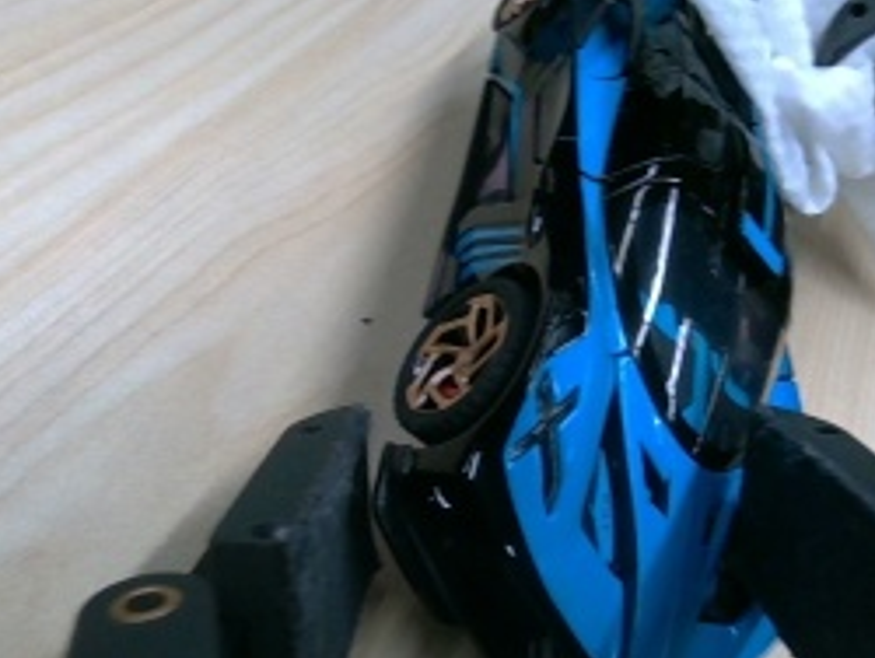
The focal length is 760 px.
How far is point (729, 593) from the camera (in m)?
0.09
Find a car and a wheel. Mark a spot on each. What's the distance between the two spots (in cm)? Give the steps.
Car: pixel (596, 365), depth ≈ 8.1 cm
Wheel: pixel (460, 365), depth ≈ 8.6 cm
Offset across the image ≈ 1.5 cm
Depth offset = 8.6 − 8.1 = 0.5 cm
Total distance = √(offset across the image² + depth offset²) = √(1.5² + 0.5²) = 1.6 cm
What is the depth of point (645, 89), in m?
0.10
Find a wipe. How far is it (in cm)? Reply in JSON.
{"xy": [862, 166], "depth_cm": 14.5}
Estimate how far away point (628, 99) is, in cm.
9.6
